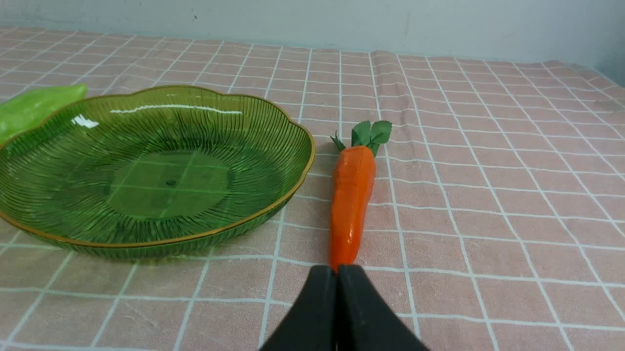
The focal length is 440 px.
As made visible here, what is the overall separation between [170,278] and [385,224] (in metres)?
0.170

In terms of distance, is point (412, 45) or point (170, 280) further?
point (412, 45)

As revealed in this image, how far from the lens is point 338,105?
0.547 m

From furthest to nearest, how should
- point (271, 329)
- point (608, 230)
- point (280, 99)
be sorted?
point (280, 99), point (608, 230), point (271, 329)

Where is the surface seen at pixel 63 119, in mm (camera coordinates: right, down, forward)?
(-228, -57, 394)

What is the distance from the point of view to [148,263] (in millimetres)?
303

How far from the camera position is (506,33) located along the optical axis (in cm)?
70.8

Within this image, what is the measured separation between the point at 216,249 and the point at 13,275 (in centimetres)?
12.9

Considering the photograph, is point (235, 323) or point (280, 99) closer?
point (235, 323)

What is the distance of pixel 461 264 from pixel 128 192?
27.1cm

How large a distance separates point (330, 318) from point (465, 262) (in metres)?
0.265

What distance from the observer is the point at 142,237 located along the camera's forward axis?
0.322 meters

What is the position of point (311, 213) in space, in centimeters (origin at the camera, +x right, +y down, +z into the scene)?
(-0.9, 2.5, 36.1)

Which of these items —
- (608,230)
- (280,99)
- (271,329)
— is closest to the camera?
(271,329)

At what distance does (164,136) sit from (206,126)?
4.2 cm

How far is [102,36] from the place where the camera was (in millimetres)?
706

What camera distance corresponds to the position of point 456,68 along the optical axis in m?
0.690

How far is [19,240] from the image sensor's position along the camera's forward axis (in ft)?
1.034

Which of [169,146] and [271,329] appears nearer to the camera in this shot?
[271,329]

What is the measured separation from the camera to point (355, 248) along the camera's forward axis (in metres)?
0.314

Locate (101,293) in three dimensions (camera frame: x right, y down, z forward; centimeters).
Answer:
(-13.9, 7.0, 28.1)

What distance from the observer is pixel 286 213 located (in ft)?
1.163

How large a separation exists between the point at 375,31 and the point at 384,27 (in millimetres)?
16
